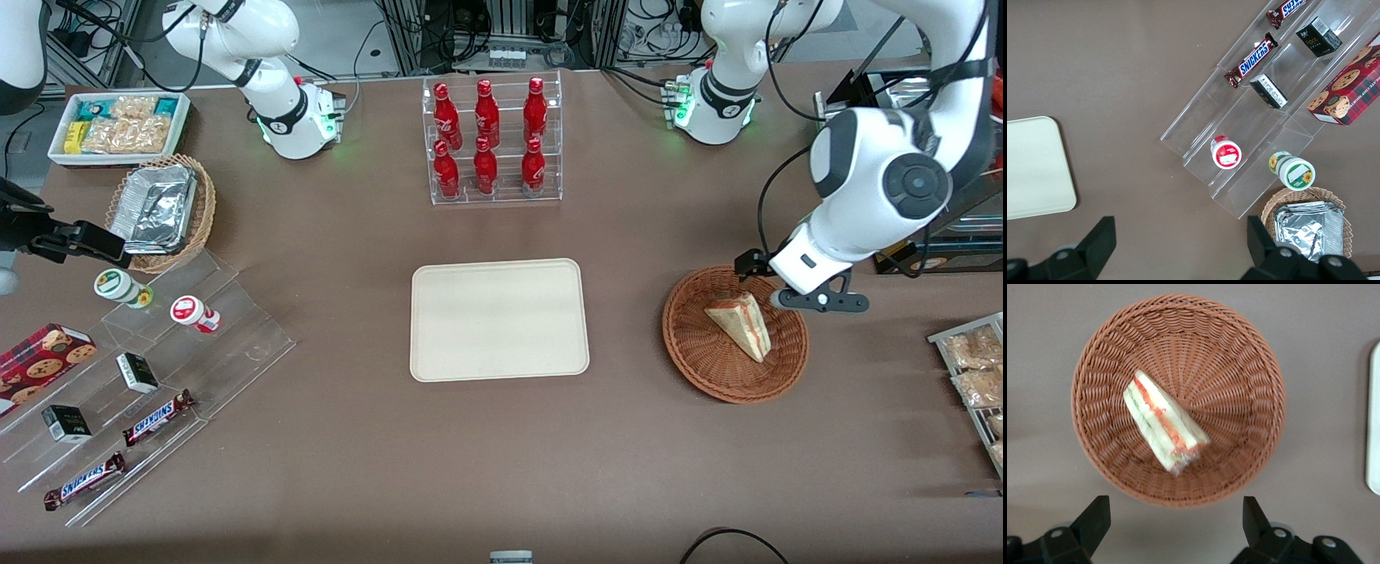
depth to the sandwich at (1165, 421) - 27 cm
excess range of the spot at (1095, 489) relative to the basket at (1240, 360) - 7 cm
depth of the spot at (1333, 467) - 38 cm
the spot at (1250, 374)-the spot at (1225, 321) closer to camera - the spot at (1225, 321)
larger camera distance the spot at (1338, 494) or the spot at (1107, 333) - the spot at (1338, 494)
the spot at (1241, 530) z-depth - 41 cm
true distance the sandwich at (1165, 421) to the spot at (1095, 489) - 22 cm
